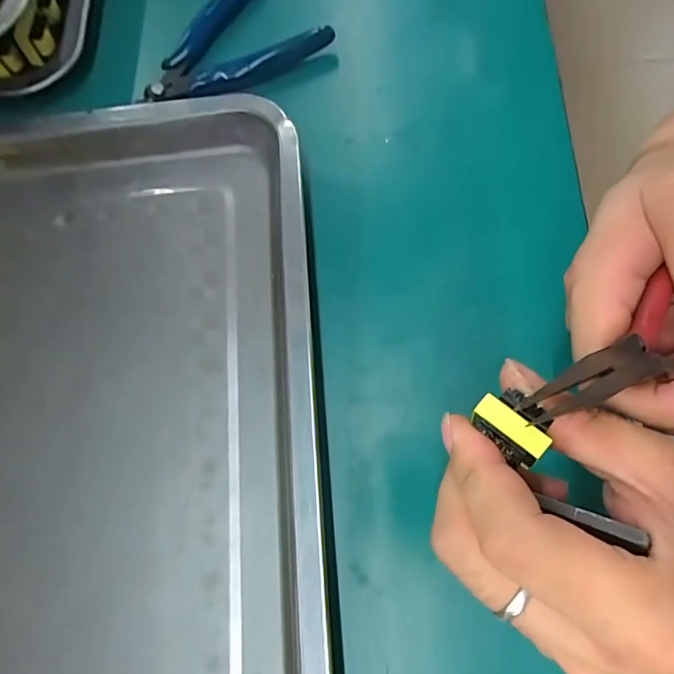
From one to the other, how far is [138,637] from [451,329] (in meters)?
0.337

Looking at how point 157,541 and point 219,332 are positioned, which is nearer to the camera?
point 157,541

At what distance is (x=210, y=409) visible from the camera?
0.805 feet

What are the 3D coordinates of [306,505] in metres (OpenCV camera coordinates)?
(-0.012, 0.071, 0.201)

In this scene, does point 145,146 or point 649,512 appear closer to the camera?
point 649,512

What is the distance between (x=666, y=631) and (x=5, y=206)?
1.190 ft

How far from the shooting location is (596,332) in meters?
0.164

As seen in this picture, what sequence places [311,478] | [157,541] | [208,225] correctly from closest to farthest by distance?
[311,478]
[157,541]
[208,225]

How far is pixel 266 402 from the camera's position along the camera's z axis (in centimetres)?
24.4

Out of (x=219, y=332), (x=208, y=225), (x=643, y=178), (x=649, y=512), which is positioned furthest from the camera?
(x=208, y=225)

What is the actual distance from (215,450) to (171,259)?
110 mm

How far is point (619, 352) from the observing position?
149 millimetres

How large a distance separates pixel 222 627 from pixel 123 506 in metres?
0.074

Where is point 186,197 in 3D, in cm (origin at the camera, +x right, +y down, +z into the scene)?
(-8.3, -7.7, 29.9)

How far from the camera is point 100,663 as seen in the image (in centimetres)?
21.3

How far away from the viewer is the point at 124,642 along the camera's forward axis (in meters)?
0.215

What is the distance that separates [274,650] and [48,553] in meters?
0.116

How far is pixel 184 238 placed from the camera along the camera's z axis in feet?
0.948

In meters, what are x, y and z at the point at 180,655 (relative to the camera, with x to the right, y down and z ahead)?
(-0.066, 0.137, 0.207)

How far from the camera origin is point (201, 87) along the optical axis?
0.313 m

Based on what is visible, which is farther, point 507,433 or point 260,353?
point 260,353

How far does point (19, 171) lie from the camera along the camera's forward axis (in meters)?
0.311
